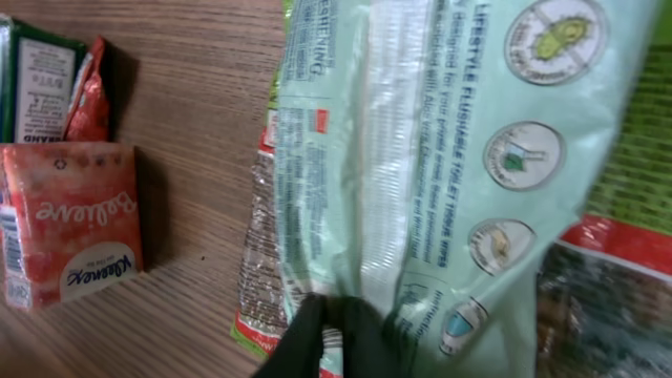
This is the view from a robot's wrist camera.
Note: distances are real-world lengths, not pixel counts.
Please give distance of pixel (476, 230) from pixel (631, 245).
That's roughly 3.7 cm.
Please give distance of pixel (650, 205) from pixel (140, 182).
That's roughly 20.8 cm.
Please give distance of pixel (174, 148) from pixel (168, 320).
That's roughly 9.7 cm.
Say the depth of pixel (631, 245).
Estimated at 7.9 cm.
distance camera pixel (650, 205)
Pixel (650, 205) sits about 7.5 cm away.
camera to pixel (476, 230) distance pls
7.9 cm or so.
